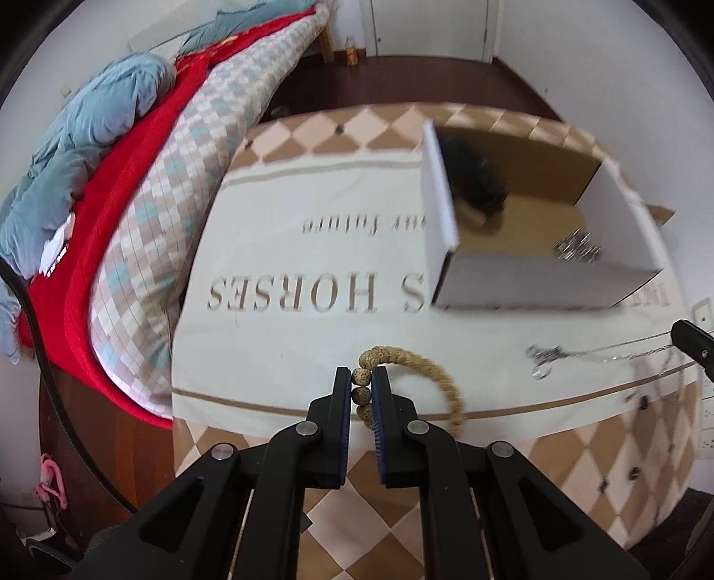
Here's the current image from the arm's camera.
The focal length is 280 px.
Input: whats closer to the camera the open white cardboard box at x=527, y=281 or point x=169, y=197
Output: The open white cardboard box at x=527, y=281.
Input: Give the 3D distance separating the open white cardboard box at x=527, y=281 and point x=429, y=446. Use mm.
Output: Approx. 120 millimeters.
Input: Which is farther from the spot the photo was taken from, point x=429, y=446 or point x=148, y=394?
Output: Point x=148, y=394.
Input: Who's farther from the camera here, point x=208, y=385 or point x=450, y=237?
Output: Point x=208, y=385.
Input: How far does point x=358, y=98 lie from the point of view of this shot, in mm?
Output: Approx. 1080 millimeters.
